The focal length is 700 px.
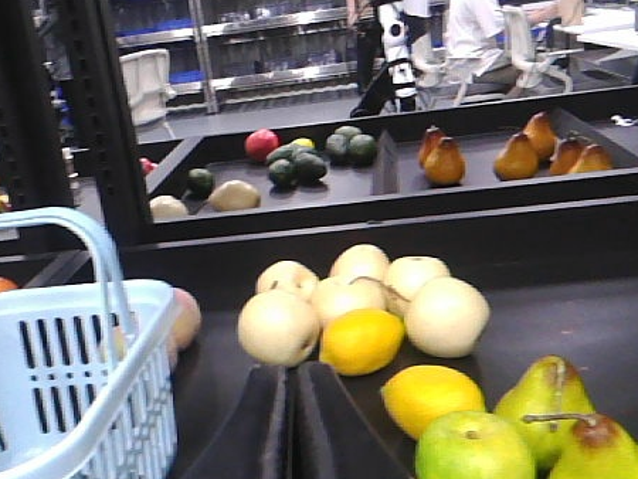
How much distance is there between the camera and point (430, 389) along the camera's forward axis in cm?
57.3

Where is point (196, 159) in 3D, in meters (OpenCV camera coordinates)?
(-0.286, -0.186, 1.619)

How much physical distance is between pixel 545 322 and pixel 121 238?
1.881ft

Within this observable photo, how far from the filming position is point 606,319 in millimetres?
764

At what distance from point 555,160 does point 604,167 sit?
10.8 centimetres

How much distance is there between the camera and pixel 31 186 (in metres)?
0.979

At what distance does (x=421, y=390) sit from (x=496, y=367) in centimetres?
14.9

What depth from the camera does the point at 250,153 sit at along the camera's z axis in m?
1.653

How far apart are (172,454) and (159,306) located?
0.135 metres

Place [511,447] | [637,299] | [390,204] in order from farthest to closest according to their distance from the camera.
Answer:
1. [390,204]
2. [637,299]
3. [511,447]

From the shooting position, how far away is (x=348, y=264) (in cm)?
82.7

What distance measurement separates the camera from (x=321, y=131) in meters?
1.704

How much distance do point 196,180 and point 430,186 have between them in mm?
477

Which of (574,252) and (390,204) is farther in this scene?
(390,204)

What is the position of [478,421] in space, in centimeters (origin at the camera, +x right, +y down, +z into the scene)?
(11.2, 12.9, 50.0)

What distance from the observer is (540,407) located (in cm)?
51.8

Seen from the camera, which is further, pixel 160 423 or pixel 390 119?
pixel 390 119

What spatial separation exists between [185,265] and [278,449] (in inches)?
35.03

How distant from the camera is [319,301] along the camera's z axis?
2.491 feet

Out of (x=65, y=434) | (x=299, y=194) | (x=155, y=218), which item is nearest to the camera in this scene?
(x=65, y=434)

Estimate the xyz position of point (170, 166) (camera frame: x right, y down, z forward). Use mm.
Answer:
(-310, -153, 1453)

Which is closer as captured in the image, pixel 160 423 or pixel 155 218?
pixel 160 423

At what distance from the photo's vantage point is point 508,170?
1.260 m
